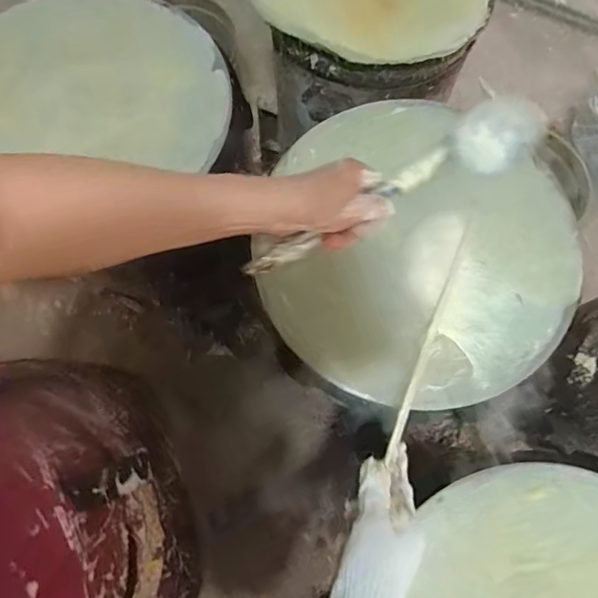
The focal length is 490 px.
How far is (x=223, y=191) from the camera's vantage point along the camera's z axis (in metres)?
0.379

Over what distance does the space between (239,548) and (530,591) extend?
962 mm

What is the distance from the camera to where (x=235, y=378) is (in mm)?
1405

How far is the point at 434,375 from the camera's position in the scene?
0.545 meters

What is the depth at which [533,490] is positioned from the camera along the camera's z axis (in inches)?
20.88

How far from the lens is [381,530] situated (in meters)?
0.418

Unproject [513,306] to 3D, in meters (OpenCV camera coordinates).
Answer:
(0.251, 0.009, 0.565)

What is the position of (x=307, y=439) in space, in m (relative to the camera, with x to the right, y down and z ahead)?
(0.024, 0.389, 1.373)

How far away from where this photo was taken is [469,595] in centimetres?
50.9

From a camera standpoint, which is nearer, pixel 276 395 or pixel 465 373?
pixel 465 373

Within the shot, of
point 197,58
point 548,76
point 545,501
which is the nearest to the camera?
point 545,501

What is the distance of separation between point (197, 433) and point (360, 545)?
3.480 ft

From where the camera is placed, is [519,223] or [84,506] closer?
[84,506]

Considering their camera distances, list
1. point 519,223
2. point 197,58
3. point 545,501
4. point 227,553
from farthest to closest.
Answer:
point 227,553
point 197,58
point 519,223
point 545,501

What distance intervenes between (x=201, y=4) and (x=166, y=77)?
0.603 m

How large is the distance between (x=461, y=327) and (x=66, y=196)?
42.1 centimetres

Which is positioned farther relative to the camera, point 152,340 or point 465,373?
point 152,340

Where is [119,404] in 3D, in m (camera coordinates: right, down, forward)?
(-0.233, 0.138, 0.653)

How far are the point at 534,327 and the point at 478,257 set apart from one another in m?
0.102

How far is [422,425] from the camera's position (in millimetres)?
1014

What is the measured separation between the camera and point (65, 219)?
332mm

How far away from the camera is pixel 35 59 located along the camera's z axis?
697 mm

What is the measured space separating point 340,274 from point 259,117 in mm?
828
